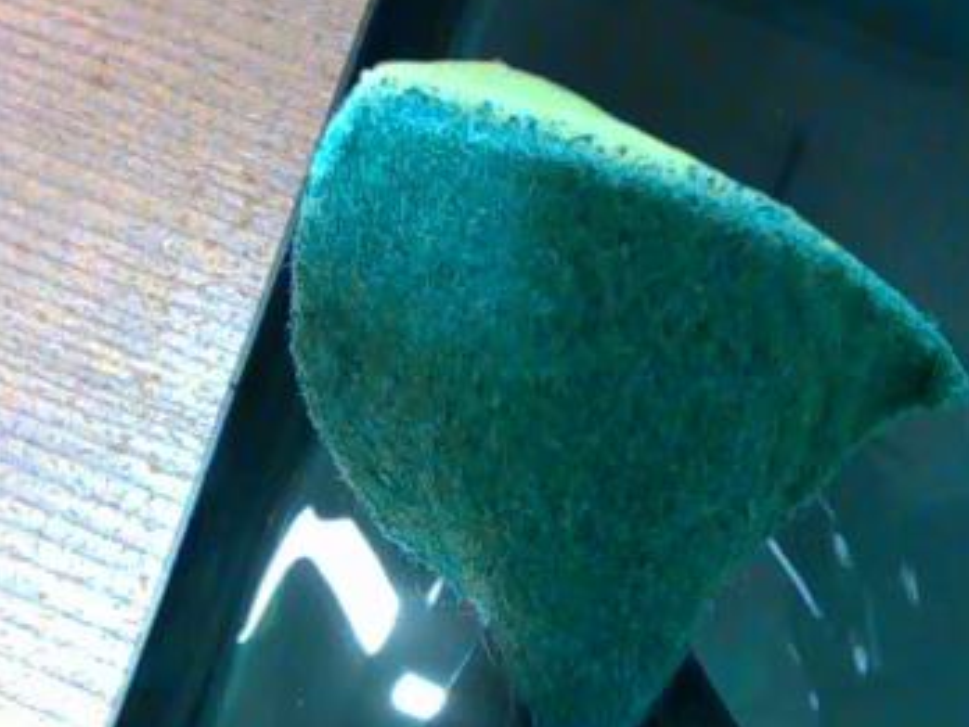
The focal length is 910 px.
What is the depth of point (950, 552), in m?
0.186
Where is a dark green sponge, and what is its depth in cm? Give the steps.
Pixel: (608, 360)
Edge pixels: (318, 152), (743, 558)
Span in the image = √((743 − 318)² + (558 − 152)²) = 588 px
Real span ≈ 5.1 cm
Depth = focal length × real span / span in the image = 910 × 5.1 / 588 = 7.9 cm
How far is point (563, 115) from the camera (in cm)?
7.8
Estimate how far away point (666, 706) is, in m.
0.072
